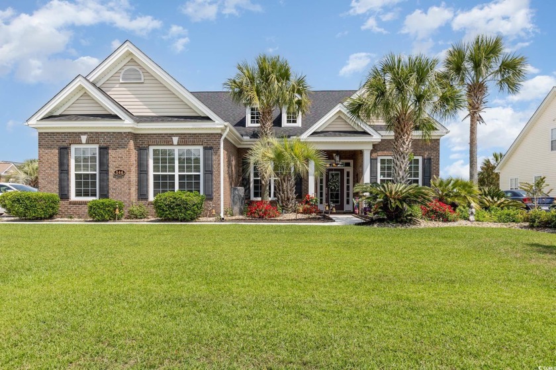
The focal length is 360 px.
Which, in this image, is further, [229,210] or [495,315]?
[229,210]

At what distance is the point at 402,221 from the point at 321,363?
1026cm

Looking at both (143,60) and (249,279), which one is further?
(143,60)

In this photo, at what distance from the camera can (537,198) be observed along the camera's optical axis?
1509 centimetres

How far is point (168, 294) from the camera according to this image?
4.68 meters

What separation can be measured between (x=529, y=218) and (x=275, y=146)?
9.30m

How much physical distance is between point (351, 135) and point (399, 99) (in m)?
3.71

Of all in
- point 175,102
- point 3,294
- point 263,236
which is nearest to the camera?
point 3,294

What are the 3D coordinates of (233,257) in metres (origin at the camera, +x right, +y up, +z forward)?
(-0.86, -1.40, 7.02)

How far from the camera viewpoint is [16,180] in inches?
1363

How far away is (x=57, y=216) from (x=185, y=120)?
6.42m

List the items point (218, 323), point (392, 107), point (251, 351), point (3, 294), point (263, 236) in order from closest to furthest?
point (251, 351)
point (218, 323)
point (3, 294)
point (263, 236)
point (392, 107)

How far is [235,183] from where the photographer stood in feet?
56.6

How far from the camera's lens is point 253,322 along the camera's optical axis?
12.3 ft

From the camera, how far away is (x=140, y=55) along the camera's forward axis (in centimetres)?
1493

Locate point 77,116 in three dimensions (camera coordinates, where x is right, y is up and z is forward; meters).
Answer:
(-8.16, 2.80, 14.73)

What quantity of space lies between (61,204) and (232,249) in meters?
10.3

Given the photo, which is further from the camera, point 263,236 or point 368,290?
point 263,236

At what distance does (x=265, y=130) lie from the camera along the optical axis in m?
15.6

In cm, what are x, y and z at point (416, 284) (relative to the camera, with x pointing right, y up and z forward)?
(200, -144, 522)

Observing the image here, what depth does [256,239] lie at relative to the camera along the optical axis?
9.06 m

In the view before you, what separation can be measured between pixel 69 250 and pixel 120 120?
25.6 ft

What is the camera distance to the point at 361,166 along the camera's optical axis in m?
17.3
